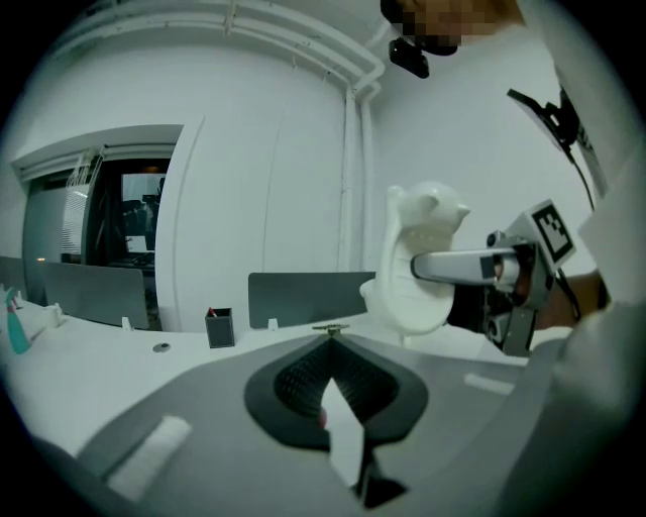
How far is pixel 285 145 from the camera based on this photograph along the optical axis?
795mm

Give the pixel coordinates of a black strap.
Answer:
(560,110)

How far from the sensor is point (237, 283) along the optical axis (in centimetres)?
71.6

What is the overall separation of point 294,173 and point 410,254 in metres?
0.899

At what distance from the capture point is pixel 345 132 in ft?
3.293

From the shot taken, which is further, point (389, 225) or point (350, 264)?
point (350, 264)

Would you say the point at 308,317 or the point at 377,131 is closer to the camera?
the point at 308,317

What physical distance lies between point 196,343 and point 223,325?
14.3cm

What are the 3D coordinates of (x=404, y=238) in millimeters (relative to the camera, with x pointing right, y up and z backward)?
(90, 22, -159)

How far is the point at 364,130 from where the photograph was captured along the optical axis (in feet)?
3.515

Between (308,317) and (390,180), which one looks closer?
(308,317)

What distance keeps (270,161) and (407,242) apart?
2.961 ft

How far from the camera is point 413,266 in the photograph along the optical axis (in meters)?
0.149

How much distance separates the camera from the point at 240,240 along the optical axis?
2.344ft

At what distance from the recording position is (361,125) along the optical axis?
110.1 centimetres

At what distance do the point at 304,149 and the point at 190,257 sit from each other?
35.74 inches

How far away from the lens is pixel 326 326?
64.4cm

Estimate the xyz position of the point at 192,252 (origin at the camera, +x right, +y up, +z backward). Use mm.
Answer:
(-626, 25, -591)
